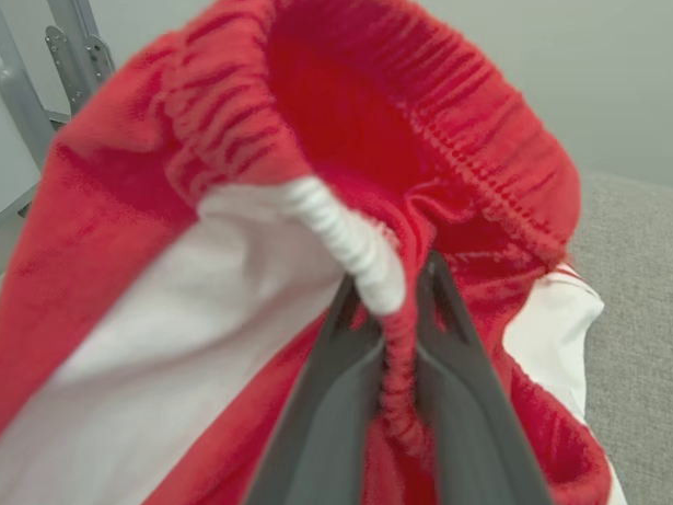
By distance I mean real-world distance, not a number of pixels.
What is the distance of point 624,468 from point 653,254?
0.126 meters

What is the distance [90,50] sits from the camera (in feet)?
2.494

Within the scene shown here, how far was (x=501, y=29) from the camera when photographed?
0.550m

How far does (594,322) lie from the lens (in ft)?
0.769

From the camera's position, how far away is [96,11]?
717 mm

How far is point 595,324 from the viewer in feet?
0.766

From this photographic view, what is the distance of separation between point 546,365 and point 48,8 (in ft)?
2.512

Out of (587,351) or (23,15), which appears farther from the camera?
(23,15)

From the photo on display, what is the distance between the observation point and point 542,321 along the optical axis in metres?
0.213

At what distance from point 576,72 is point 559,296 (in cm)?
43.1

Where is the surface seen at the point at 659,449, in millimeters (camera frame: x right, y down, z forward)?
(122, 75, 193)

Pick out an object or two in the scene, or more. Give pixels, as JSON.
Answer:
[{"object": "garment", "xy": [296, 100]}]

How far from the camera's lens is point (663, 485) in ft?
0.601

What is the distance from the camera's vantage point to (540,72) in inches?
22.32

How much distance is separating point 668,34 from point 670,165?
0.156 metres

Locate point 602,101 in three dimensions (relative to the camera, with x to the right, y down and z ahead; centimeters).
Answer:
(29.3, -16.6, 56.2)
